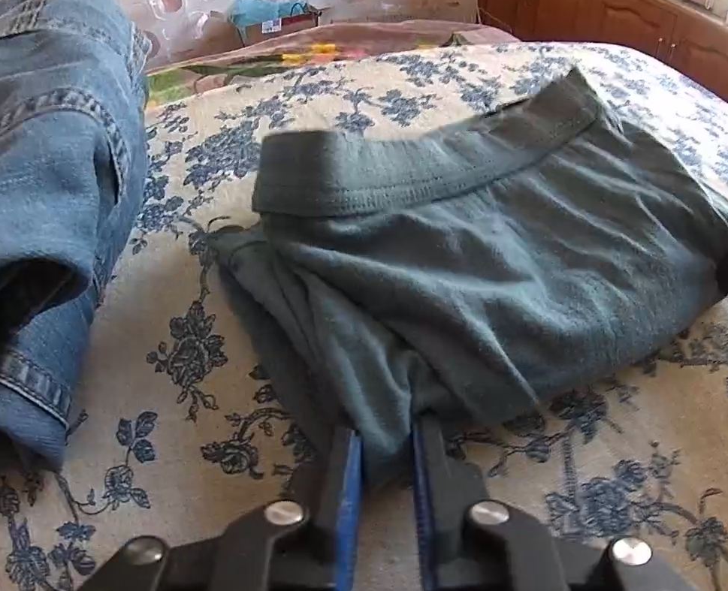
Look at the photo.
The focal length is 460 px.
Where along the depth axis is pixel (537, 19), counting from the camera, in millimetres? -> Roughly 1614 mm from the viewpoint.
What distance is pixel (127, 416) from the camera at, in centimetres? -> 14.1 cm, roughly.
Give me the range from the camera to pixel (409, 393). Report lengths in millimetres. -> Estimated at 121 mm.
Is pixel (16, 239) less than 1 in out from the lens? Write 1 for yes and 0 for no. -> 0
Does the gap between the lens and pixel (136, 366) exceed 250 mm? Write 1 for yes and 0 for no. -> 0
